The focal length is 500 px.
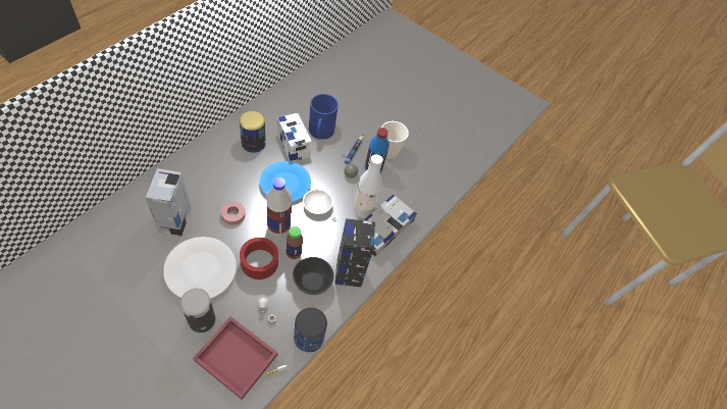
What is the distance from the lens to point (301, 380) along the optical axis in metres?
2.003

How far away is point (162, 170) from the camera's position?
1.223 meters

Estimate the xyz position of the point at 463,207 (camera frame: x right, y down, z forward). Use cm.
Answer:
(50.9, 1.6, 260.8)

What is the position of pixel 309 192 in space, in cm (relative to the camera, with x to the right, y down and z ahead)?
(-15.6, -3.5, 143.1)

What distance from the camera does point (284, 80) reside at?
1700 millimetres

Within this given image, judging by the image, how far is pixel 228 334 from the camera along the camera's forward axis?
1.188 metres

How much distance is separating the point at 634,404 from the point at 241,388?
1.803 meters

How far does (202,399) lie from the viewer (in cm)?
109.9

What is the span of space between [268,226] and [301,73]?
63.9cm

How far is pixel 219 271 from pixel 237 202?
0.211 m

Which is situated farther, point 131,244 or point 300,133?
point 300,133

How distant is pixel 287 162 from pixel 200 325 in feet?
1.828

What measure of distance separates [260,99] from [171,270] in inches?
26.09

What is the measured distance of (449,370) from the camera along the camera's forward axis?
2121mm

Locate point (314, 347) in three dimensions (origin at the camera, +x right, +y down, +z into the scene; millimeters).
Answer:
(-116, 337, 1166)

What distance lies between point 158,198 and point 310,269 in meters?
0.423

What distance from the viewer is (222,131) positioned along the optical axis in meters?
1.539

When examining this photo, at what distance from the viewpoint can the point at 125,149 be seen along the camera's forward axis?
1.295m

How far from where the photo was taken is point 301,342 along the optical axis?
3.755 ft

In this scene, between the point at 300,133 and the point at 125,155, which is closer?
the point at 125,155
